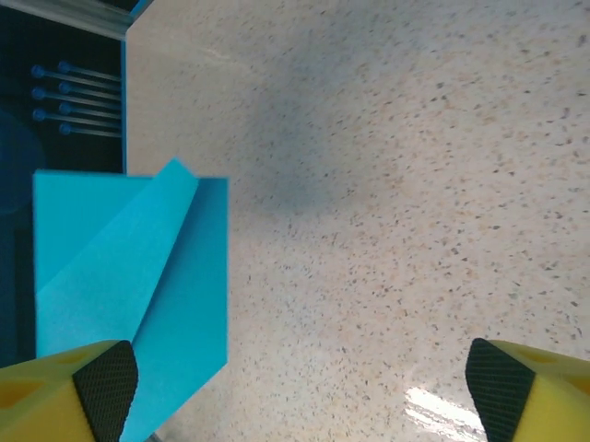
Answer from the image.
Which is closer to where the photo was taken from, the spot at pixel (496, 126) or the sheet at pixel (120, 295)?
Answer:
the sheet at pixel (120, 295)
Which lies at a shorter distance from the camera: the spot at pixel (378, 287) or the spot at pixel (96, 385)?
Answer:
the spot at pixel (96, 385)
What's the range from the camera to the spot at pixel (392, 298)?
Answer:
10.2 inches
